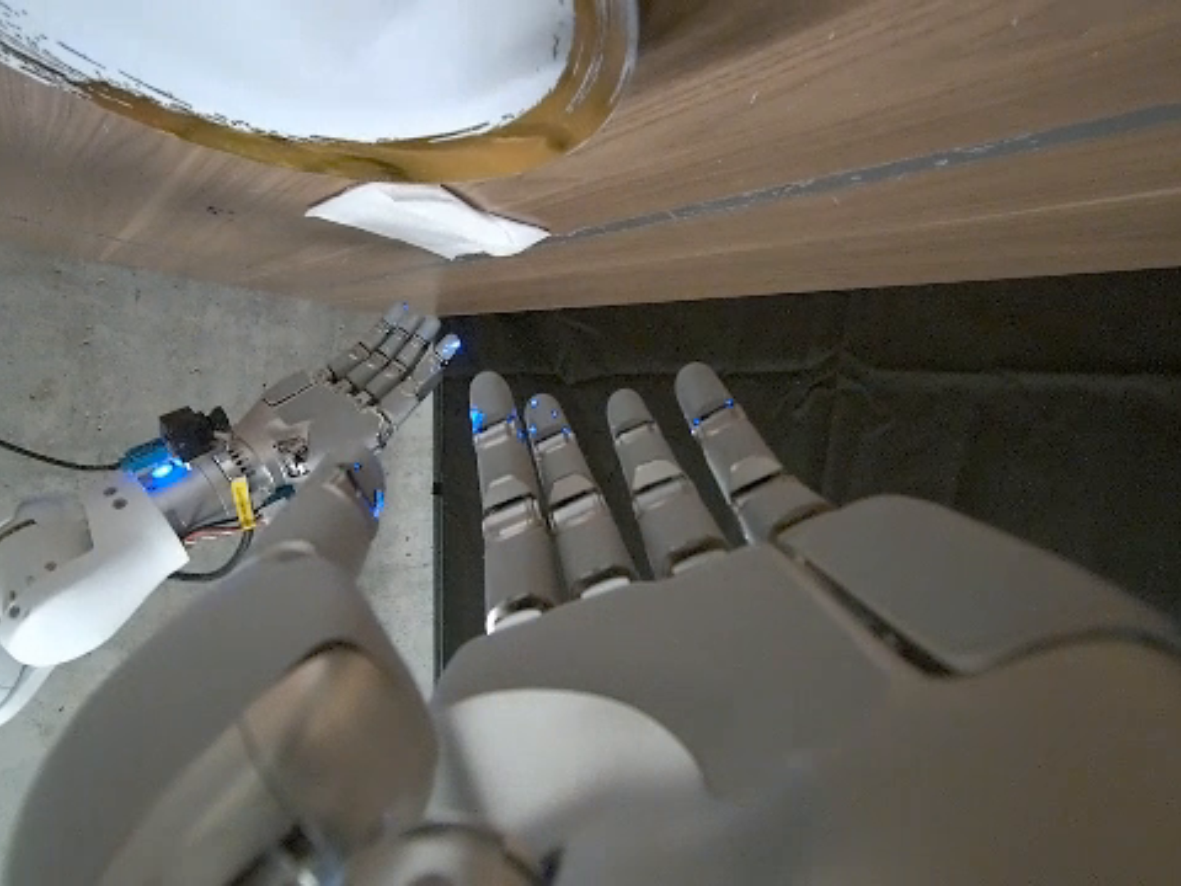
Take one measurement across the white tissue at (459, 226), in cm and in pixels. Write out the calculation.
Actual size ≈ 15.7 cm
Endpoints: (345, 192), (526, 247)
Size in pixels = √((526 - 345)² + (247 - 192)²) = 189 px
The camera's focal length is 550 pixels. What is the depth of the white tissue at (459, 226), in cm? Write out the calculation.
Distance from the camera = focal length × actual size / size in pixels = 550 × 15.7 / 189 = 45.7 cm
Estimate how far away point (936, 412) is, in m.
0.475
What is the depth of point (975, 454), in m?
0.454
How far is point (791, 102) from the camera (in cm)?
23.1
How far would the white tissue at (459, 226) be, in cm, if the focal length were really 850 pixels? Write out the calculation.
Distance from the camera = focal length × actual size / size in pixels = 850 × 15.7 / 189 = 70.6 cm
